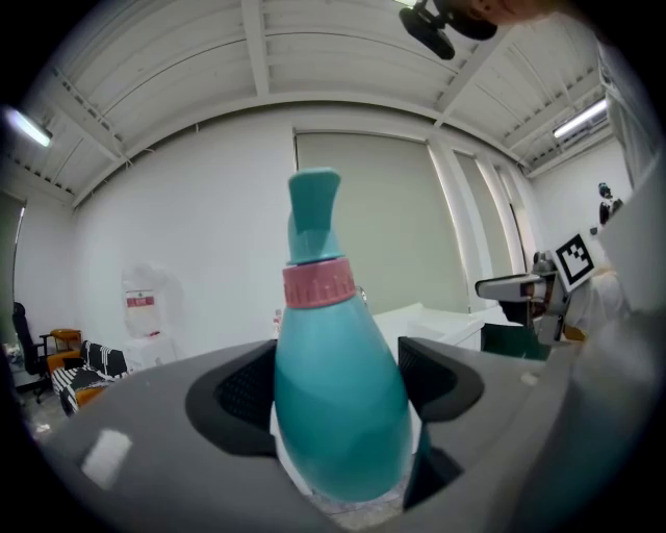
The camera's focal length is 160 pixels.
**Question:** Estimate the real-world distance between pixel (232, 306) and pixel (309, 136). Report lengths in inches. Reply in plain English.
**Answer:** They're about 62.4 inches apart.

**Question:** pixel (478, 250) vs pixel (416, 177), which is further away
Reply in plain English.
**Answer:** It would be pixel (416, 177).

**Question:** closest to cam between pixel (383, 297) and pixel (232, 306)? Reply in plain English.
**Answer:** Pixel (232, 306) is nearer the lens.

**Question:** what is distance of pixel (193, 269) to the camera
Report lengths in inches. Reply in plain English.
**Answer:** Pixel (193, 269) sits about 33.1 inches away.

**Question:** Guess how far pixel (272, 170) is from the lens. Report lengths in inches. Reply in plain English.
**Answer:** I'd say 38.9 inches.

